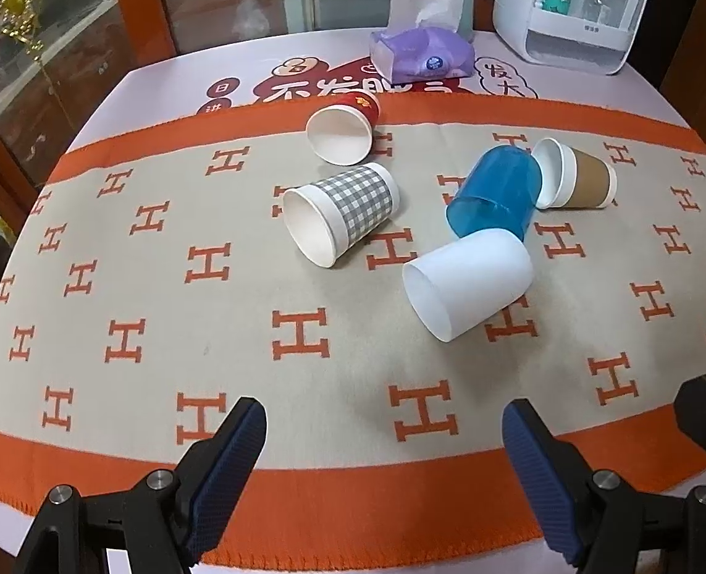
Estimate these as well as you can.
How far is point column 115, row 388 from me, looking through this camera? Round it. Approximately 0.30 metres
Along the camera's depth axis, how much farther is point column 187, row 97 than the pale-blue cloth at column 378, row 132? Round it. Not in view
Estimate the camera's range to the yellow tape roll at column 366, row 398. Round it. Not in this picture
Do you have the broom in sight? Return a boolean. False
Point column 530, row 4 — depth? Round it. Approximately 0.45 metres
